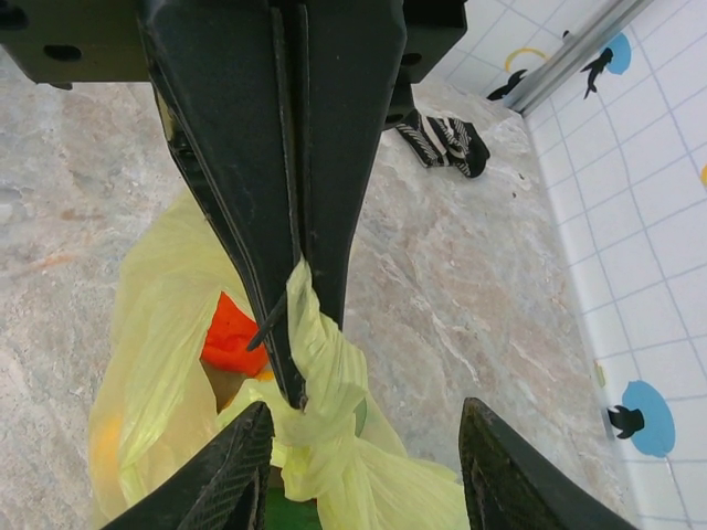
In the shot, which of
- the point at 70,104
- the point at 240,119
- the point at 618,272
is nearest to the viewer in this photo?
the point at 240,119

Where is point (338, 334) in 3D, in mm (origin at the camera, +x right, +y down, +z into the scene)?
(-4, 14, 88)

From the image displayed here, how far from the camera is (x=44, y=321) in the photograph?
1.015 feet

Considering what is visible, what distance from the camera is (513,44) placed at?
72.3cm

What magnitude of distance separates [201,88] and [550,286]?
612 mm

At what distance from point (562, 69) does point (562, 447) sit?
0.612 metres

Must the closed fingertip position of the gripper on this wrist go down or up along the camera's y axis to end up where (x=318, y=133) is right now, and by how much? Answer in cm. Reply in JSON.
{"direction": "up", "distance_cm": 5.9}

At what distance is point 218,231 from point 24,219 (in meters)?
0.317

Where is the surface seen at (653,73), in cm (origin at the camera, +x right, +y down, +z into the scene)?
(42.2, -27.5, 61.0)

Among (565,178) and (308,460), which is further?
(565,178)

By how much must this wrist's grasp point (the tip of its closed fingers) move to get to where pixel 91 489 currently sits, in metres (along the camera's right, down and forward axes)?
(-0.178, 0.113, 0.186)

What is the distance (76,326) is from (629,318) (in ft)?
2.066

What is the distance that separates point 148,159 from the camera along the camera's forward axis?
1.320 feet

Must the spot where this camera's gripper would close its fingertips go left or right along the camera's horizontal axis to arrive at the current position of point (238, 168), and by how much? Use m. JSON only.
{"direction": "left", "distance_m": 0.023}

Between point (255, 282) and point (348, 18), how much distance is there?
0.050 m

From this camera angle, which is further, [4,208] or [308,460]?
[4,208]

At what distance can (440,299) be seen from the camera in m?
0.496

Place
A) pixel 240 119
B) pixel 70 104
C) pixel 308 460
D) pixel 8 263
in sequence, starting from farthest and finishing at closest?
pixel 70 104 → pixel 8 263 → pixel 308 460 → pixel 240 119

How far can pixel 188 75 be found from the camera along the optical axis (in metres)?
0.068

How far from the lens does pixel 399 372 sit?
0.430 m

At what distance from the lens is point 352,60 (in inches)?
3.03

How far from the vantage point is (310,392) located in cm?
8.8

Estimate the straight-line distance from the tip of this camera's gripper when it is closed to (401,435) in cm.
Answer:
33.2

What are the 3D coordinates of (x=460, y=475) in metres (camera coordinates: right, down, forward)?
(0.097, 0.199, 0.408)

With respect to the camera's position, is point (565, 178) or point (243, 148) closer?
point (243, 148)

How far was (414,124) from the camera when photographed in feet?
1.929

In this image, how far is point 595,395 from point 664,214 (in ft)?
0.831
